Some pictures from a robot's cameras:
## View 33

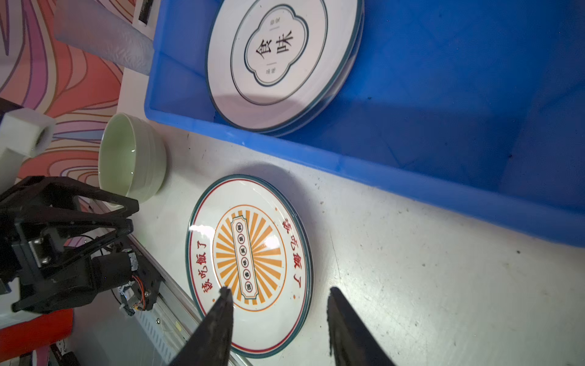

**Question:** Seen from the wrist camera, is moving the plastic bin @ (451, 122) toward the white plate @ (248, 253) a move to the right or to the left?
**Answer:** Left.

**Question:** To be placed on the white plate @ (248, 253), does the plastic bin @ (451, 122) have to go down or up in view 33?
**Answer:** Down.

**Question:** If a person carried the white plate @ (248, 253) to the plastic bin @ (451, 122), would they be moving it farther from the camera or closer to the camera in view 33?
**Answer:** Closer.

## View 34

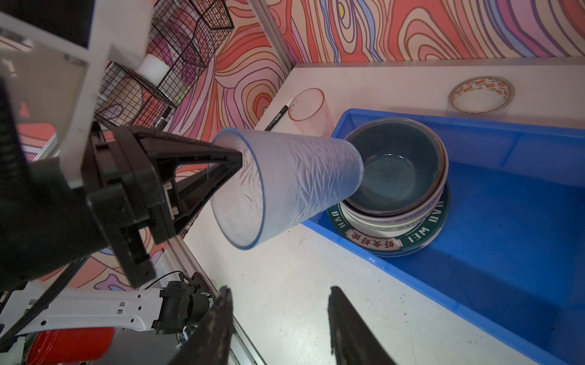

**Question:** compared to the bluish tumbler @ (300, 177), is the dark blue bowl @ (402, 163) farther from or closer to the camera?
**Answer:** Farther.

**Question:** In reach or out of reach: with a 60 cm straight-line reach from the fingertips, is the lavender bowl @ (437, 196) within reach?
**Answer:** Yep.

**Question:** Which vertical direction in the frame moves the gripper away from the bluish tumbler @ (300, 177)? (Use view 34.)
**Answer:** Down.

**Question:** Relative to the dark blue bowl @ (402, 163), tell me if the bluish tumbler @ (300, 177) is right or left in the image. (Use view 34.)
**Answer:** Left.

